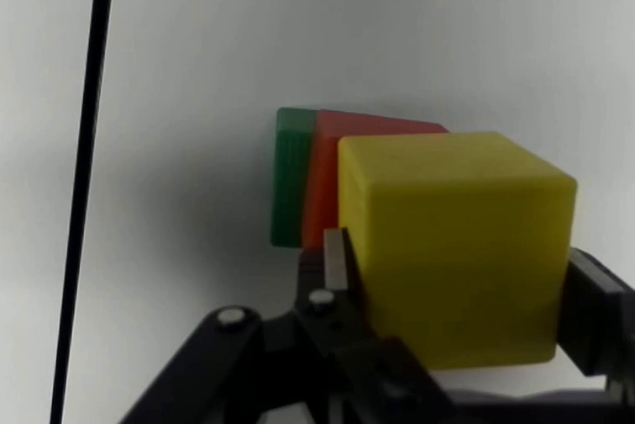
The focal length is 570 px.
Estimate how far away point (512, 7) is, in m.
0.259
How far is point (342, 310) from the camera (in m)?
0.123
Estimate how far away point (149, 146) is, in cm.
27.1
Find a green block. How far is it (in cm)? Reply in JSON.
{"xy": [296, 120], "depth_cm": 24.0}
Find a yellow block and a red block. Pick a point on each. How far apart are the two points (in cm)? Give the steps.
Yellow block: at (456, 204), depth ≈ 13.5 cm
Red block: at (325, 144), depth ≈ 20.6 cm
Gap across the image ≈ 3.7 cm
Depth gap = 20.6 - 13.5 = 7.1 cm
Distance = √(gap across the image² + depth gap²) = √(3.7² + 7.1²) = 8.0 cm
